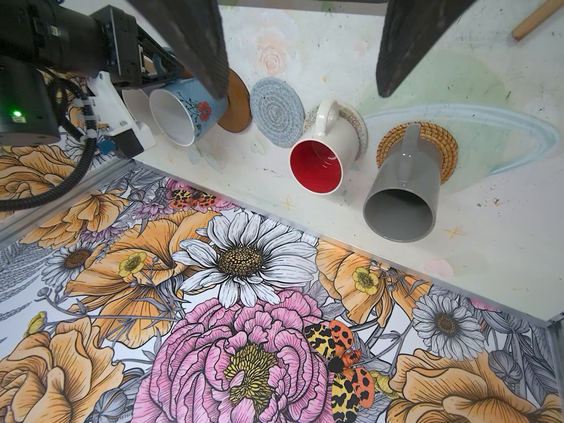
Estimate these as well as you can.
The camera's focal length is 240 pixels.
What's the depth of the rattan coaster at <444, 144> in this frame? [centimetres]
30.2cm
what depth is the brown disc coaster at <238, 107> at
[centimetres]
44.1cm
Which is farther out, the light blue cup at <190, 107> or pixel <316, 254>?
Pixel <316, 254>
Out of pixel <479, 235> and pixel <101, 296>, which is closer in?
Pixel <479, 235>
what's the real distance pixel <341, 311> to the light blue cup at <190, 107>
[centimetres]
43.1cm
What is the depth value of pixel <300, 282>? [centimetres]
52.2cm
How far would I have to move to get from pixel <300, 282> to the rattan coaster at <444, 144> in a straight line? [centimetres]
36.3cm
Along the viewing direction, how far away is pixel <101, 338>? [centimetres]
48.1cm
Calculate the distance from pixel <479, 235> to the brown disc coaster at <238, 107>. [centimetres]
45.3cm
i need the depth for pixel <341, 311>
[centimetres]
47.1cm
